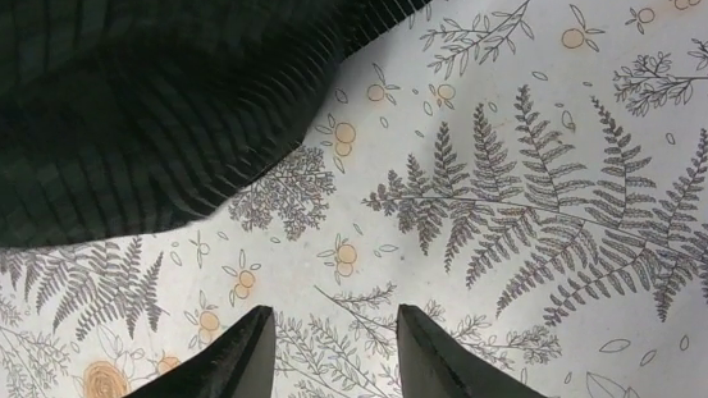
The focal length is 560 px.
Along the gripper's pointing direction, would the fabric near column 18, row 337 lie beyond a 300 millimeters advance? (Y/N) N
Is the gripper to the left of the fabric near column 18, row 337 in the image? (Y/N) N
